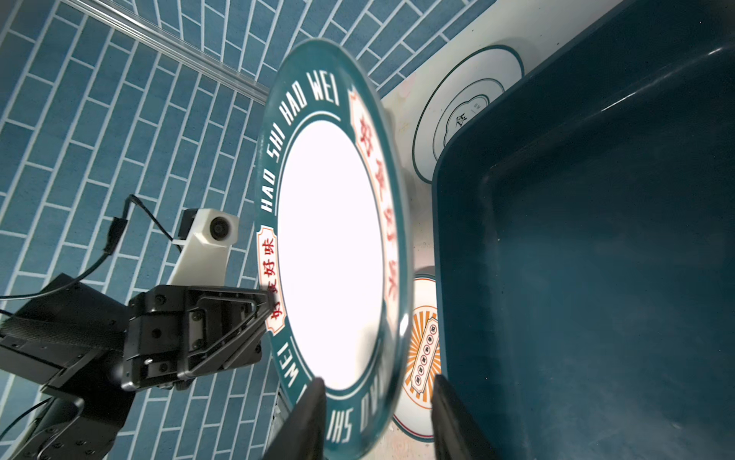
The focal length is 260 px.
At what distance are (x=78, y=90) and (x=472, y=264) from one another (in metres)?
0.827

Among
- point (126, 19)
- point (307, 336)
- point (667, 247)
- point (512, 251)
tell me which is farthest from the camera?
point (126, 19)

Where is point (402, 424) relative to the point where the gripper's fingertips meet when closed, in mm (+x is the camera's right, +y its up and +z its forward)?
(39, -175, 244)

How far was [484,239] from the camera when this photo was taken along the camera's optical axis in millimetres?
291

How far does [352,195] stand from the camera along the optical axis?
0.378 ft

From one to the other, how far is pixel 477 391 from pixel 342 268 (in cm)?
18.4

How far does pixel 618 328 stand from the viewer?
190mm

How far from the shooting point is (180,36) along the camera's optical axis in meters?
0.602

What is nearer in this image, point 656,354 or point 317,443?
point 317,443

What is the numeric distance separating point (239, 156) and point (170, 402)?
58.2cm

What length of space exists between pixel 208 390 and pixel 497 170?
0.771 meters

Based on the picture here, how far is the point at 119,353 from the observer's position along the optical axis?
21.9 cm

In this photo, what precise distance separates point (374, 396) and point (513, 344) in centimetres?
20.9

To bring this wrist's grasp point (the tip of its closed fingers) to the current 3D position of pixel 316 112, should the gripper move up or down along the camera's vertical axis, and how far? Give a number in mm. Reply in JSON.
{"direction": "up", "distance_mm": 108}

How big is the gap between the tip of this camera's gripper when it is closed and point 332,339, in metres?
0.048

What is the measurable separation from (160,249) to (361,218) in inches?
27.22

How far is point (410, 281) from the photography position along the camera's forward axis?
70mm

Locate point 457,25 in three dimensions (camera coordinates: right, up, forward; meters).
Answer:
(0.147, 0.353, 0.454)

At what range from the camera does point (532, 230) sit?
0.840 feet

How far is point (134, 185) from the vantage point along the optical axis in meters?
0.577

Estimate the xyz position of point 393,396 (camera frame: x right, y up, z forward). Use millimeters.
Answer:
(6, -43, 77)

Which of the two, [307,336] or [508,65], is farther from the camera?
[508,65]

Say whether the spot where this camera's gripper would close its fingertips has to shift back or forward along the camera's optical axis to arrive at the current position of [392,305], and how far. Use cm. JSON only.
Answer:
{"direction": "back", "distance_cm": 2.0}

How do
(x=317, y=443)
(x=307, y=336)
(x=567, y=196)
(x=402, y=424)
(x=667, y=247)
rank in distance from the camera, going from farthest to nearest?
(x=402, y=424) > (x=567, y=196) > (x=667, y=247) > (x=307, y=336) > (x=317, y=443)

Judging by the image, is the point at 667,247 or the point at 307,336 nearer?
the point at 307,336

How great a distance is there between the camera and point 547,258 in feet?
0.784

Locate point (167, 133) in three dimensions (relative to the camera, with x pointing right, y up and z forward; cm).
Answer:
(-49.2, 23.9, 61.5)
